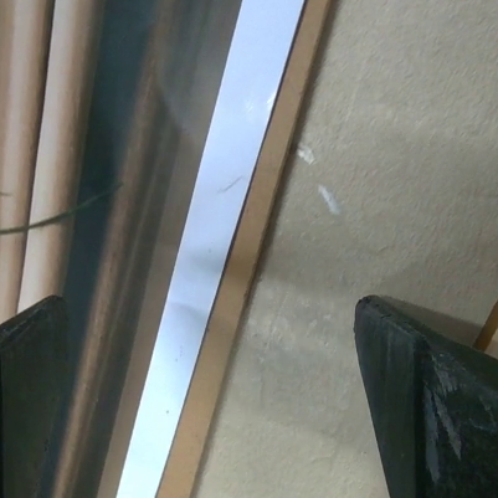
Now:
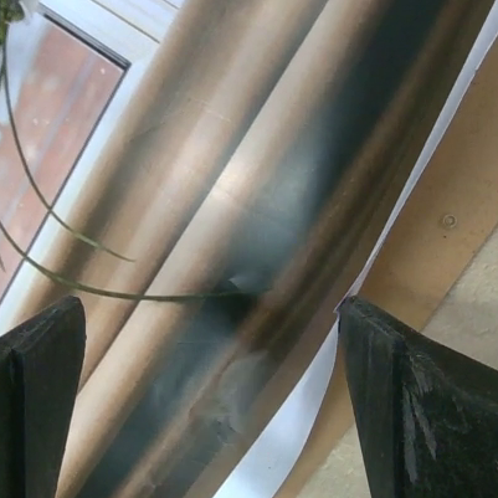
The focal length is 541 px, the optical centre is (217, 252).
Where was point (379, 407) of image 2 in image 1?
on the gripper
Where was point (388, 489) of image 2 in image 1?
on the gripper
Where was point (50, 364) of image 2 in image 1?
on the gripper
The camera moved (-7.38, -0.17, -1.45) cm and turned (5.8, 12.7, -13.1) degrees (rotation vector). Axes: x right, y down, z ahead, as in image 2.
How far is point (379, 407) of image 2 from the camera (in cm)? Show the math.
Match in image 1: it moves with the camera, so can't triangulate
Estimated depth ~ 11.5 cm
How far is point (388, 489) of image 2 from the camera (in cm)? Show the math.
Match in image 1: it moves with the camera, so can't triangulate
Estimated depth ~ 11.0 cm
